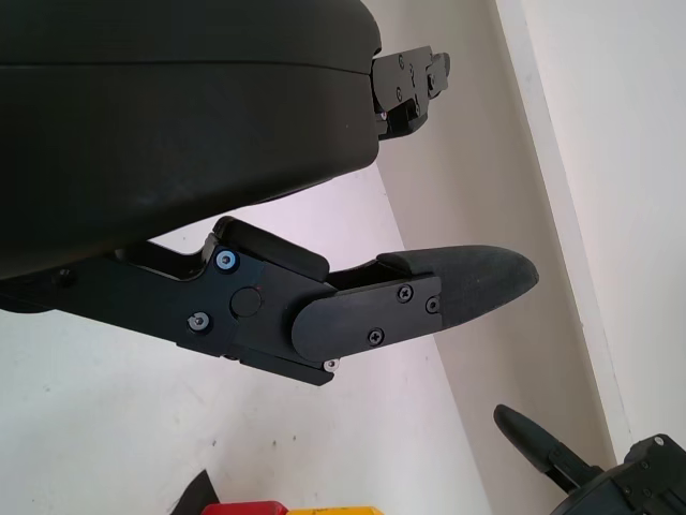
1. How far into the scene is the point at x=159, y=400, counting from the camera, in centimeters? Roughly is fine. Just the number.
19
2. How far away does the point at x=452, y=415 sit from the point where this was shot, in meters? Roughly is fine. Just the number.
0.49
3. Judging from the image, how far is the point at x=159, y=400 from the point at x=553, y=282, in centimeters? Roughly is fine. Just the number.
36
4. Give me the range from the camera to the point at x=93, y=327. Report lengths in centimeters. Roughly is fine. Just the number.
17
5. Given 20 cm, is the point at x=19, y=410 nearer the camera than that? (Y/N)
Y
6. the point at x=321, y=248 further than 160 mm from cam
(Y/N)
Y
